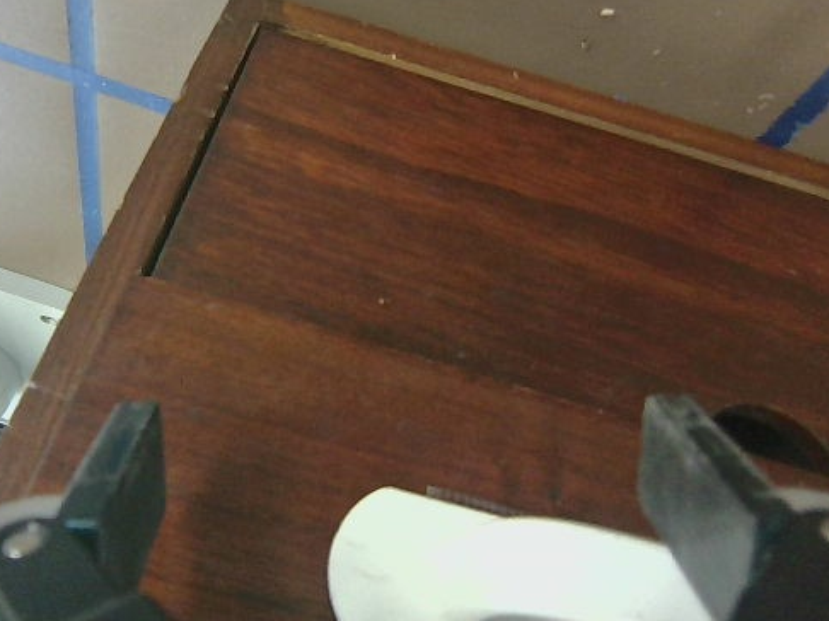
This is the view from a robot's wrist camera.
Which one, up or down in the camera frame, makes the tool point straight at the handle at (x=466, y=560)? Move the hand down.
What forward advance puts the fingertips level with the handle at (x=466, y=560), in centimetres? Estimated 0.6 centimeters.
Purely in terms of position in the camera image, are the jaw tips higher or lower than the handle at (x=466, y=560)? The jaw tips are higher in the camera image.
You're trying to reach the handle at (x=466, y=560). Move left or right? The handle at (x=466, y=560)? right.
